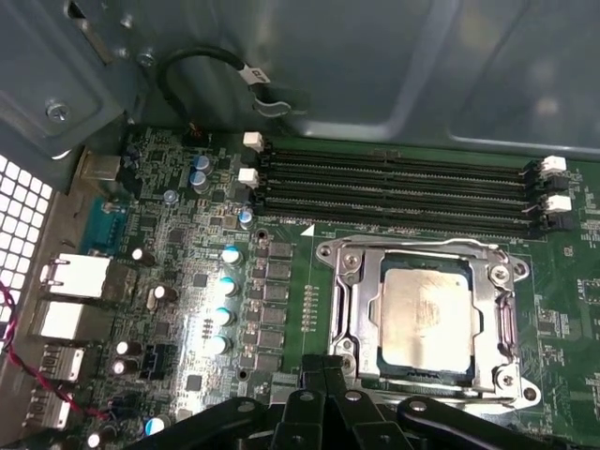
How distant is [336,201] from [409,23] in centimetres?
8.5

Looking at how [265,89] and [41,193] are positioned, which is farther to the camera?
[265,89]

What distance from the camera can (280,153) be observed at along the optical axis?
0.196 meters

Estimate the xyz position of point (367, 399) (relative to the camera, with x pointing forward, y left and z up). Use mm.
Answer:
(112, -21, -52)

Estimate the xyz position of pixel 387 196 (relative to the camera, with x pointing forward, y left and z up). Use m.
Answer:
(0.189, -0.046, 0.017)

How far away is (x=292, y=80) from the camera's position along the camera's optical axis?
0.551ft

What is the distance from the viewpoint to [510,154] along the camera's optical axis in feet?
0.643

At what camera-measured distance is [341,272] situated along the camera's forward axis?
17.5 cm

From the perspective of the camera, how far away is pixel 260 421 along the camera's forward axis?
0.346ft

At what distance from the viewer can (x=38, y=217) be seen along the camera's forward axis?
14.8 centimetres

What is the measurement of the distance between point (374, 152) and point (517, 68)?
0.239 feet

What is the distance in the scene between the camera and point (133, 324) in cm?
17.3

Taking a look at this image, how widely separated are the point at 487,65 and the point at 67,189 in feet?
0.600

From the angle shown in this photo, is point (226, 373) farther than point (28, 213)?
Yes

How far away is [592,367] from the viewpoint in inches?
6.50

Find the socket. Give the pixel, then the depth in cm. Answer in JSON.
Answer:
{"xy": [427, 320], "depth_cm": 16.5}

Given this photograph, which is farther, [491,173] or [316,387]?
[491,173]

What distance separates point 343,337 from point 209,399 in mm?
65
